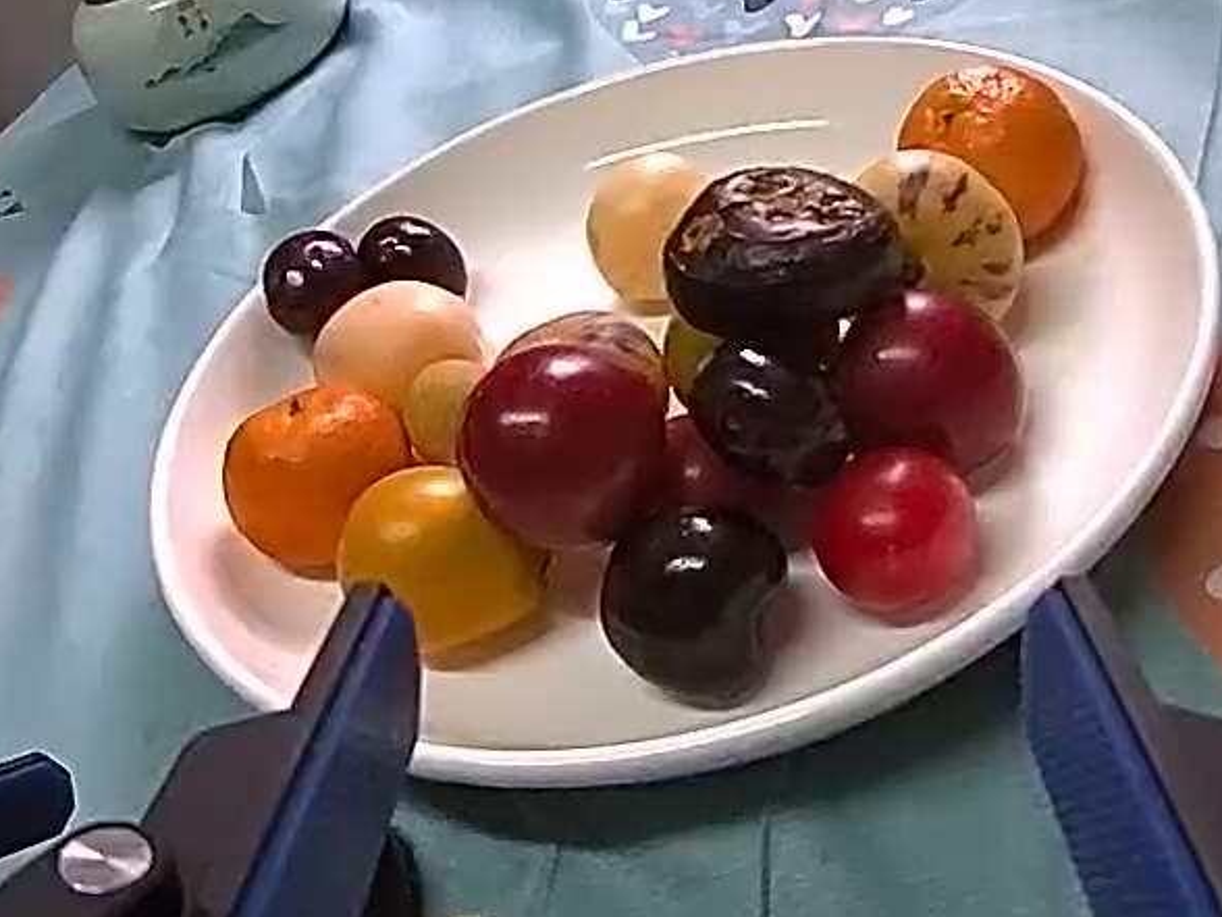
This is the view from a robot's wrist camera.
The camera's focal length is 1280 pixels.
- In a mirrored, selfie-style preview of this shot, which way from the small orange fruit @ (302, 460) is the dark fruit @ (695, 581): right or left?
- left
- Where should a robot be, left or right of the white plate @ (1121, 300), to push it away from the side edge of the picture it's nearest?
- right
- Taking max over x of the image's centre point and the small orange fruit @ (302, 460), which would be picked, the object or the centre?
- the centre
